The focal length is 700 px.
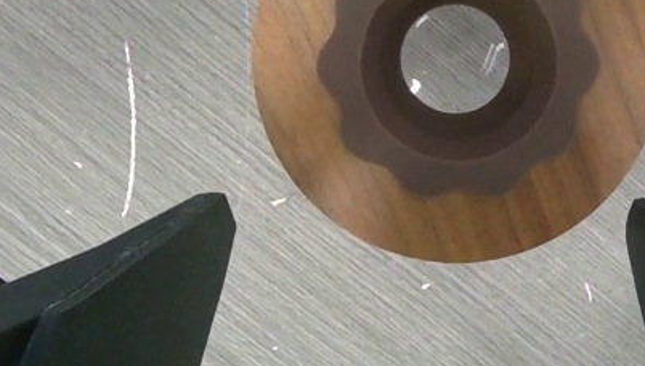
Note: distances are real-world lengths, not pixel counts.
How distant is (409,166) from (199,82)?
0.18 metres

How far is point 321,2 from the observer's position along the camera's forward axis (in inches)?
6.45

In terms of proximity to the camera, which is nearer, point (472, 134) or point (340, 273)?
point (472, 134)

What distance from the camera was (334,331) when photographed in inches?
13.38

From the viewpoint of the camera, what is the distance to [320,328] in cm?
34.1

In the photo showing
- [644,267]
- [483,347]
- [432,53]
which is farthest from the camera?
[483,347]

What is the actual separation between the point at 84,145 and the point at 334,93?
203 millimetres

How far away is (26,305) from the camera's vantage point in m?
0.10

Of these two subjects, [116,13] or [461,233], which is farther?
[116,13]

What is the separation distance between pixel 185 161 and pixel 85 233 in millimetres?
60

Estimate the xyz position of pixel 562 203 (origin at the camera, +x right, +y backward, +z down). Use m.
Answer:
(0.059, -0.165, 0.005)

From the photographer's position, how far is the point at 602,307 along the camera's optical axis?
1.038 feet

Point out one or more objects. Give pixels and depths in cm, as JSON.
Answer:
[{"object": "wood-collared dripper", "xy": [456, 73], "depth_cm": 30.3}]

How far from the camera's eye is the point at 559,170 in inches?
6.42

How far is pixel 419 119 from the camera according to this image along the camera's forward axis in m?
0.18

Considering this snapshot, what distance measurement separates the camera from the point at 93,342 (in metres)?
0.10

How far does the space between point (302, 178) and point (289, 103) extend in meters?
0.02

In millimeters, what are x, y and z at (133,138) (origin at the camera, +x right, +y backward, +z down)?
(-84, -334, -21)
